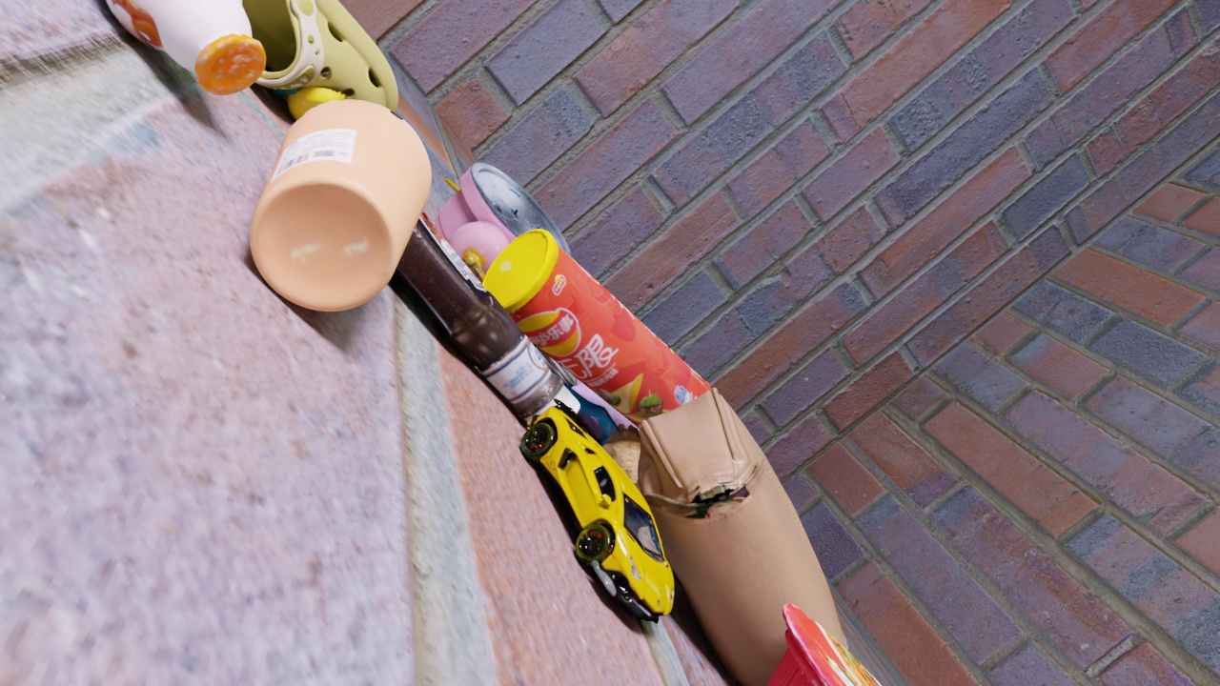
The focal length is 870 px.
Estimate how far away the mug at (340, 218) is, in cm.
40.6
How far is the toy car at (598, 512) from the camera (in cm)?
51.5
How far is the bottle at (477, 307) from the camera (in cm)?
57.3
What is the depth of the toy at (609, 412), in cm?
80.7
